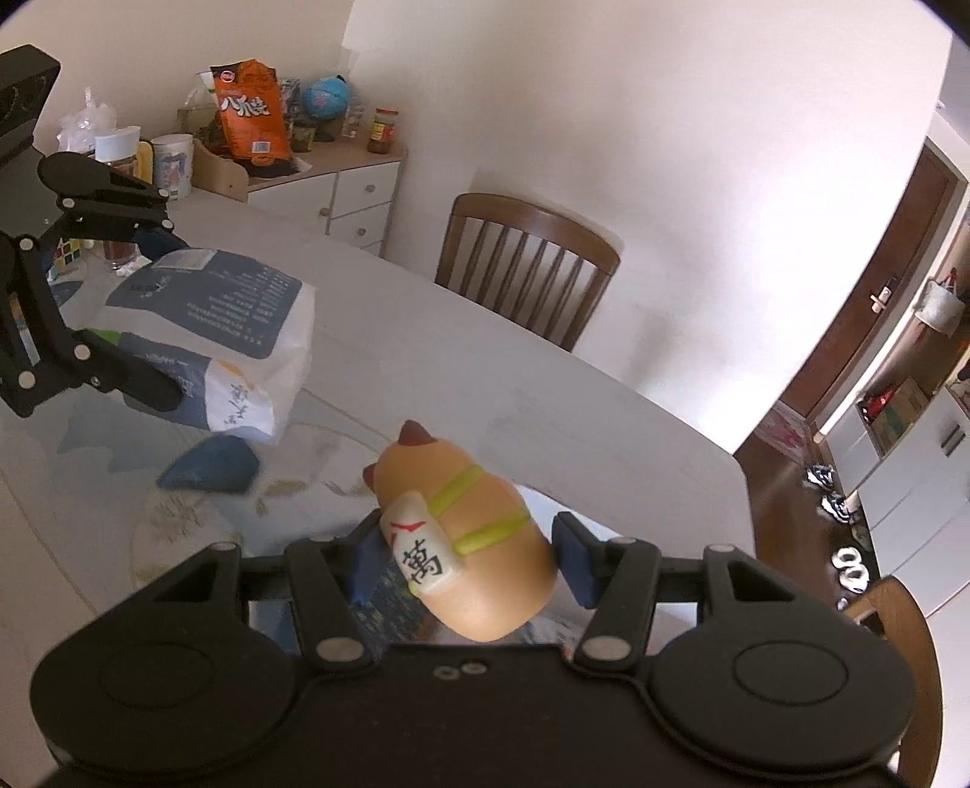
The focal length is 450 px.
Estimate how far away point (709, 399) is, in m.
1.21
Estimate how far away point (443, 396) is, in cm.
48.3
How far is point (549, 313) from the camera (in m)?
1.22
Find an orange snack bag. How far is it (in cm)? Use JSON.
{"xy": [247, 88], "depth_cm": 59.4}
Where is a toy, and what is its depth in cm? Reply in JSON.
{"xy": [466, 543], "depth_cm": 11.8}
